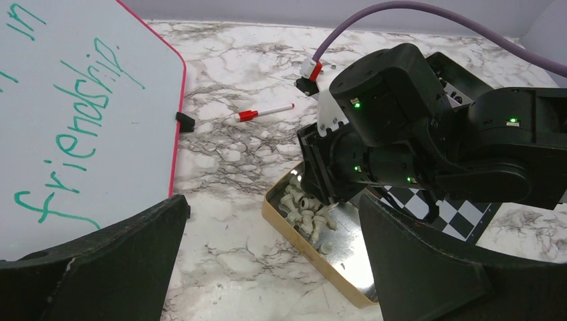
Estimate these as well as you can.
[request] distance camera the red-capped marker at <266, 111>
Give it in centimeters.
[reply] 51.1 cm.
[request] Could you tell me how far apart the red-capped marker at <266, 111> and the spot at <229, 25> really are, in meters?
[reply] 0.259 m.
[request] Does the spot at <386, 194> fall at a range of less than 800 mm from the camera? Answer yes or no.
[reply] Yes.
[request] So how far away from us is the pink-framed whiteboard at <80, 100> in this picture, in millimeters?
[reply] 313 mm.
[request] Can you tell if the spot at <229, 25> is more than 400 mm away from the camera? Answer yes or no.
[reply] Yes.
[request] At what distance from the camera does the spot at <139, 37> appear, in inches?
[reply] 16.7 in.
